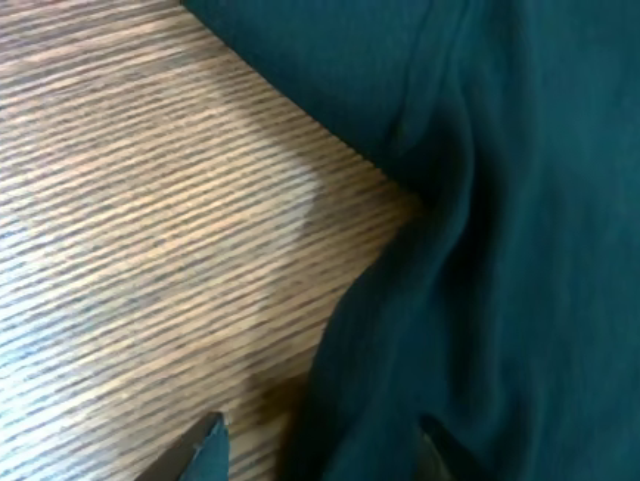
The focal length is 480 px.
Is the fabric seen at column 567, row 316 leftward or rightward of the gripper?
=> right
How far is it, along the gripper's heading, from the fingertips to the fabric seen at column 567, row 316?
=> 2.1 inches
